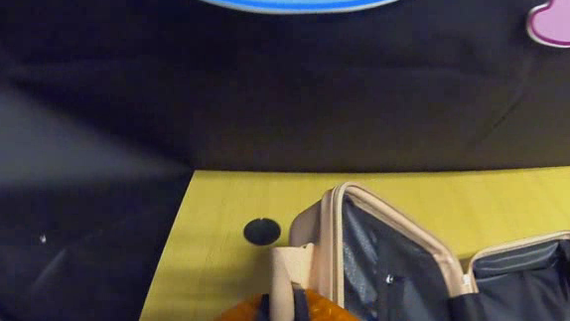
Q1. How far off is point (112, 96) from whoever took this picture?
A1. approx. 33.6 cm

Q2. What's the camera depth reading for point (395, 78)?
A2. approx. 32.2 cm

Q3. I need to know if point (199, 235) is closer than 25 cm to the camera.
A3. no

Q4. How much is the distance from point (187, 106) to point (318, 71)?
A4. approx. 16.1 cm

